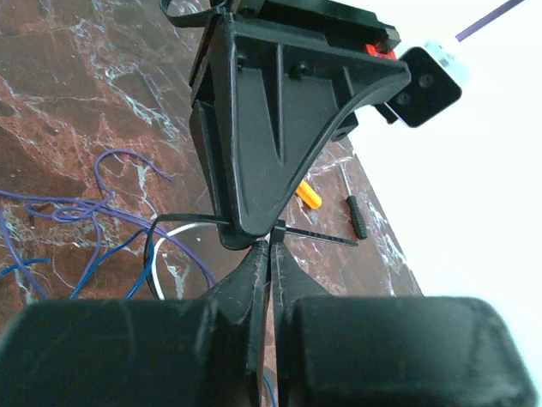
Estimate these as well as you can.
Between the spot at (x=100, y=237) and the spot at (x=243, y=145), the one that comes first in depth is the spot at (x=243, y=145).
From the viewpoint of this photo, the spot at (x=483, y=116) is 23.2 inches away.
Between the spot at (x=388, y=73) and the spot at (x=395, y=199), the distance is 22.0 inches.
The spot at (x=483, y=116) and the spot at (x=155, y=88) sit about 22.0 inches from each other.
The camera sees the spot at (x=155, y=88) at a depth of 12.3 inches.
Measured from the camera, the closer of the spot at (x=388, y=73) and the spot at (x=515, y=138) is the spot at (x=388, y=73).
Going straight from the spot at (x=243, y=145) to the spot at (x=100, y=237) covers 5.3 inches.
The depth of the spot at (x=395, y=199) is 27.0 inches.
